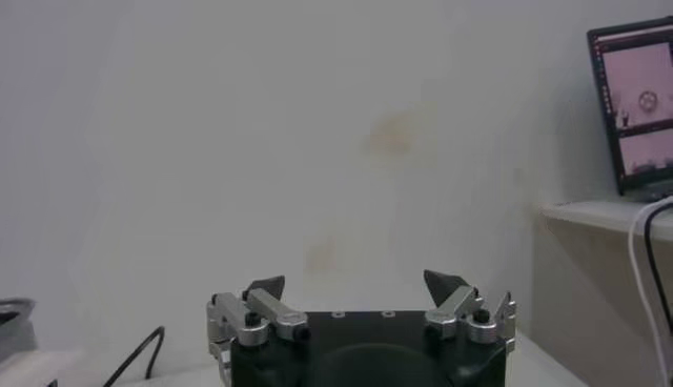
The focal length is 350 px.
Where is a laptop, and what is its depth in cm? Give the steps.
Location: (634, 105)
Endpoints: (629, 23), (629, 189)
Span in pixels = 189 - 23 = 166 px
True span ≈ 26.1 cm
Distance = focal length × true span / span in pixels = 350 × 26.1 / 166 = 55.0 cm
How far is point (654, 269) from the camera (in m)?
0.385
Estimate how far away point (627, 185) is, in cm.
52.1
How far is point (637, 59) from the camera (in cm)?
53.7
